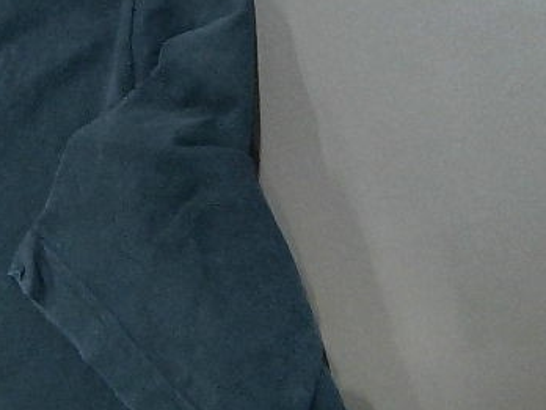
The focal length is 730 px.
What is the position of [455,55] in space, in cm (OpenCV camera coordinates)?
(7.2, -5.9, 28.4)

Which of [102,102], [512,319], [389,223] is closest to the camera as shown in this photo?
[512,319]

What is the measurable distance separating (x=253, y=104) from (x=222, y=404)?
0.123 metres

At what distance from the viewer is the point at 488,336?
267mm

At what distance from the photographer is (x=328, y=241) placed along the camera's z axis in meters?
0.295

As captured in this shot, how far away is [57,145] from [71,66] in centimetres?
3.8

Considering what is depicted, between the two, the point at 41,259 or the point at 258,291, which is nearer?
the point at 258,291

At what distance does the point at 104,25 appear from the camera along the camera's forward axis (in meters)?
0.345

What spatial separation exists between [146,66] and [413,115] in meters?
0.122

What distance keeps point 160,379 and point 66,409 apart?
0.192 ft

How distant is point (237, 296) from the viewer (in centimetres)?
28.2

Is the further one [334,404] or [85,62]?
[85,62]

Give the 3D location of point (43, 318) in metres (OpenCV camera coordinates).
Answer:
(-0.108, 0.053, 0.345)

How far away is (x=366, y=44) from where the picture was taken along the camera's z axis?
0.980 feet

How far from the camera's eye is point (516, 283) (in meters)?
0.266

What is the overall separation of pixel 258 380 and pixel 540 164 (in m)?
0.133

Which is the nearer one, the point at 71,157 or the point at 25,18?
the point at 71,157

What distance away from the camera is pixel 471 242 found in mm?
274

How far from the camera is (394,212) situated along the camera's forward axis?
0.286 metres

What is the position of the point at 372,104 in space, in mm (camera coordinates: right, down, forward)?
(41, -41, 295)

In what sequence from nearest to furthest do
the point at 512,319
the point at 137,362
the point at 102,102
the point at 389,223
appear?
the point at 512,319 < the point at 389,223 < the point at 137,362 < the point at 102,102

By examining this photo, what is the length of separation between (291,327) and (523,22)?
0.480 feet

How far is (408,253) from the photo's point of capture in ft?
0.926
